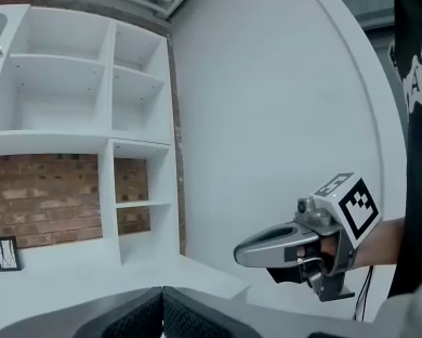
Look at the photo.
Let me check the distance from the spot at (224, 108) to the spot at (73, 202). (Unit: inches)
Around 37.8 in, point to point.
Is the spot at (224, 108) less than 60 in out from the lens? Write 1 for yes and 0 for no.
1
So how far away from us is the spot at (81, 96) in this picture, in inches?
Somewhere near 25.6 in.
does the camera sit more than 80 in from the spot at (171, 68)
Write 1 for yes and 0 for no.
0
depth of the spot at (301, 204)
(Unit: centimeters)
22.3 cm or so.
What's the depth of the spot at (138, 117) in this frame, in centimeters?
Looks like 86.7 cm.
